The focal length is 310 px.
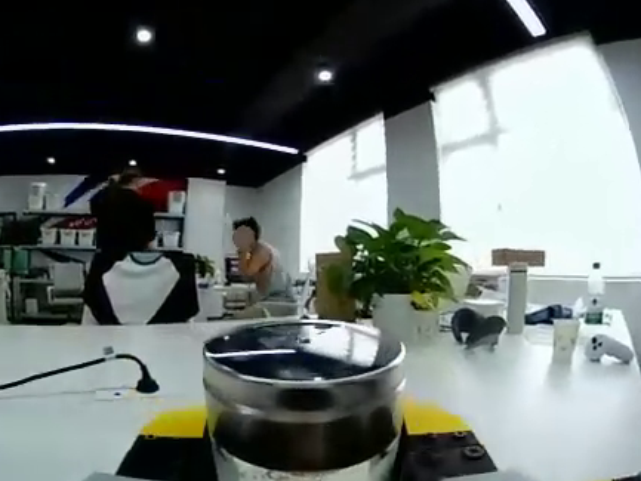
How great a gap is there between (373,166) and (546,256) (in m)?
2.04

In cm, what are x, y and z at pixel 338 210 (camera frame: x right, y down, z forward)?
(21.4, -35.8, 374.6)

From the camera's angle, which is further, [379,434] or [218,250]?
[218,250]

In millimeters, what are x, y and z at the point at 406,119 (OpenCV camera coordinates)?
(847, -1208, 2840)

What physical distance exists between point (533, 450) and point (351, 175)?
138.22 inches

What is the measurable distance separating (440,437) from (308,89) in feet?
11.50

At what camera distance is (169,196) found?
4533 millimetres

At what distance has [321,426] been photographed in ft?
0.19

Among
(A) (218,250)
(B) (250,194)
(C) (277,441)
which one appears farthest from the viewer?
(B) (250,194)

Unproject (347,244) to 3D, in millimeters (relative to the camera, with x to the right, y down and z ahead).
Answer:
(80, 13, 935)

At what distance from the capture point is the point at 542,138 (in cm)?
176.7

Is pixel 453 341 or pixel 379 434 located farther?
pixel 453 341

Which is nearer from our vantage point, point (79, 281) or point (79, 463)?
point (79, 463)

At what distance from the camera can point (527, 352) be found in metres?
0.59

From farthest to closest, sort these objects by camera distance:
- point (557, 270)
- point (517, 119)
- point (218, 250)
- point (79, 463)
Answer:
point (218, 250) → point (517, 119) → point (557, 270) → point (79, 463)

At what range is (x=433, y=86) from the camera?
2564mm

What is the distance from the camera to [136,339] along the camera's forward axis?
2.263ft

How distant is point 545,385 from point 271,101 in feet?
11.89

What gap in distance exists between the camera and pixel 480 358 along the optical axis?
589mm

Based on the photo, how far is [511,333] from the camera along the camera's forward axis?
0.81 metres

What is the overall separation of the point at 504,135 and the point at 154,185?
4841mm

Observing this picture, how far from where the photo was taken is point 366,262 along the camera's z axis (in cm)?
88.7

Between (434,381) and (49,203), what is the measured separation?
5406 mm
